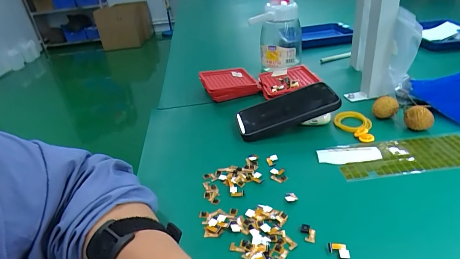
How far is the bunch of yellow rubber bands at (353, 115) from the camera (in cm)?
47.9
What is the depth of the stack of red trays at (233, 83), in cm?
59.7
